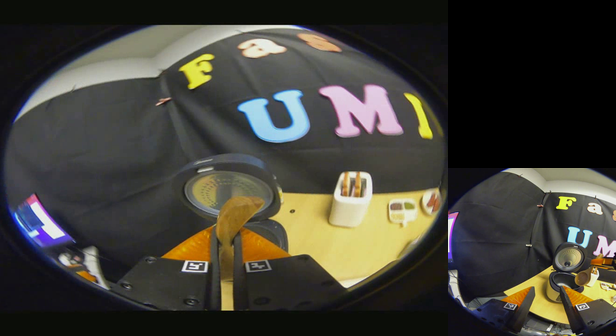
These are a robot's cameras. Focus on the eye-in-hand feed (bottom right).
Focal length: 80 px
<question>Can you tell how far the chopstick holder at (593, 277) is from the camera? (Unit: cm)</question>
<answer>approx. 47.9 cm</answer>
<question>Can you tell how far the wooden table at (538, 305) is from the camera? (Unit: cm)</question>
<answer>approx. 33.2 cm</answer>
<question>Can you tell how far the spot at (528, 295) is from the camera? (Unit: cm)</question>
<answer>approx. 10.8 cm</answer>
<question>Can you tell how far the spot at (564, 231) is from the camera? (Unit: cm)</question>
<answer>approx. 91.4 cm</answer>
<question>Can you tell how far the rice cooker at (553, 292) is from the camera? (Unit: cm)</question>
<answer>approx. 33.0 cm</answer>
